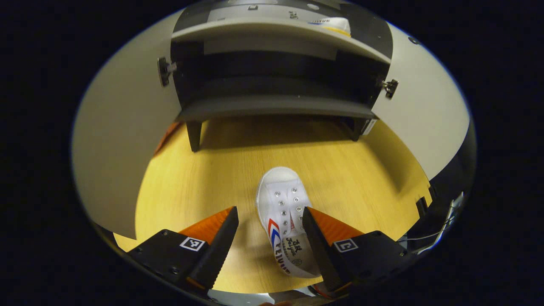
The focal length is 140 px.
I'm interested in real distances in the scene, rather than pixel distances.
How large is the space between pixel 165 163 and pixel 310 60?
62.4 centimetres

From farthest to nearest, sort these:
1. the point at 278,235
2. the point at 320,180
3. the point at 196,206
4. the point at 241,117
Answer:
the point at 241,117 > the point at 320,180 > the point at 196,206 > the point at 278,235

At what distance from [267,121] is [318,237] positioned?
16.48 inches

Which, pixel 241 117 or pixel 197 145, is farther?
pixel 241 117

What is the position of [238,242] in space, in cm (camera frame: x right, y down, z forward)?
(-6.3, 18.4, 19.9)

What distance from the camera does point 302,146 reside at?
373 mm

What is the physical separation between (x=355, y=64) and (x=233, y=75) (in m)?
0.424

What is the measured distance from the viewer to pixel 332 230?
3.80 inches

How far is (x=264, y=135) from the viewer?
0.399 metres

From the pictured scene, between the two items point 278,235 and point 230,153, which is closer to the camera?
point 278,235

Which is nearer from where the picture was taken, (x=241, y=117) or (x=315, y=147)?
(x=315, y=147)

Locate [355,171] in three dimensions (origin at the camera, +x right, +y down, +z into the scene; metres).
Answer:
(0.229, 0.049, 0.319)

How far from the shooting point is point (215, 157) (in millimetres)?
336

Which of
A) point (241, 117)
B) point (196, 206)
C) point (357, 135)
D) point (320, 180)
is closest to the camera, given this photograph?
point (196, 206)

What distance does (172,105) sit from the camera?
0.196 m

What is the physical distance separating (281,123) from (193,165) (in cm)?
31.4

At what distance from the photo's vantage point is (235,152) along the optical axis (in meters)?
0.350

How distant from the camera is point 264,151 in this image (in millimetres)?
355

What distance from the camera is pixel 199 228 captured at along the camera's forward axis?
97 millimetres

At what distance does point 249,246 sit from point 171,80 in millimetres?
381

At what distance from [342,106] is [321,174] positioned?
20.1 cm

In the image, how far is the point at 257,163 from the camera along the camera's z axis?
1.080 feet

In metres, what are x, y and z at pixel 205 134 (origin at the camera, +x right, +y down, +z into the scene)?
(-0.214, -0.078, 0.399)
